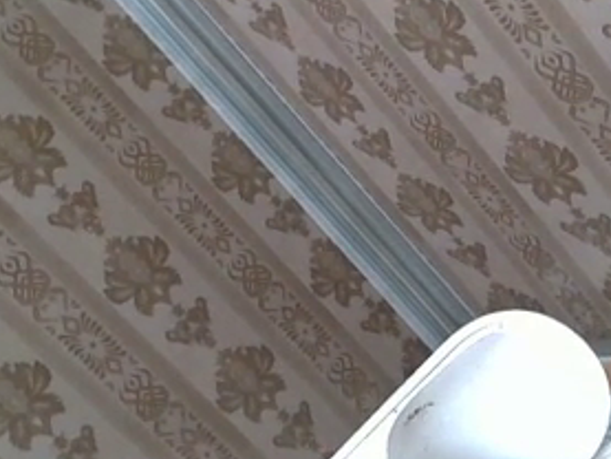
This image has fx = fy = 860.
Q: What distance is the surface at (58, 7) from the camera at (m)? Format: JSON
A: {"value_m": 0.723}
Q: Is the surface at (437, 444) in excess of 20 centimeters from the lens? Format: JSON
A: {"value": false}
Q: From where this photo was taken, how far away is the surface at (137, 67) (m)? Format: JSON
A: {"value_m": 0.750}
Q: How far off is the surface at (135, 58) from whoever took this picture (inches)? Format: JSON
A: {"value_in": 29.5}
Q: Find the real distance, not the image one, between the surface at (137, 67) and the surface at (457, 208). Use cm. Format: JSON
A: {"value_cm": 30.3}
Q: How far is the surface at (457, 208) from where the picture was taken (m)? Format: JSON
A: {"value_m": 0.743}
